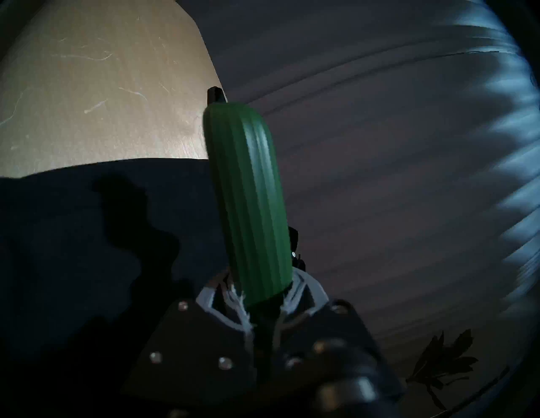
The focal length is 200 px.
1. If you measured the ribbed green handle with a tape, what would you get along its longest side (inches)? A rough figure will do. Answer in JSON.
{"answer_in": 3}
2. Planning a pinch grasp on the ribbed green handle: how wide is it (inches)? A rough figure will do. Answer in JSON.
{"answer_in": 1}
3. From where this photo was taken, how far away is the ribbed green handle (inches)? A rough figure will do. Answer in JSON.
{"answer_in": 3}
